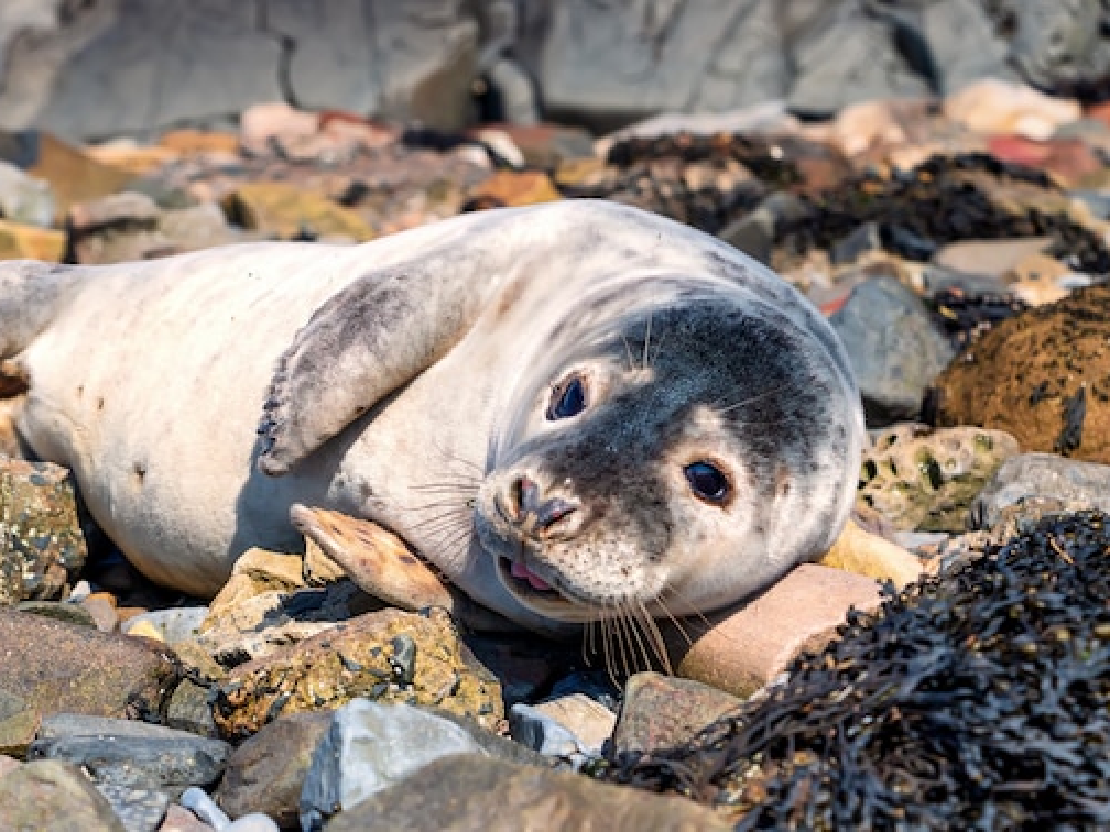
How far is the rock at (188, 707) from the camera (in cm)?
378.9
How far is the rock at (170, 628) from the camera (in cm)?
458.2
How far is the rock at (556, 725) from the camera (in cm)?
380.3
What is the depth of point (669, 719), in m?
3.389
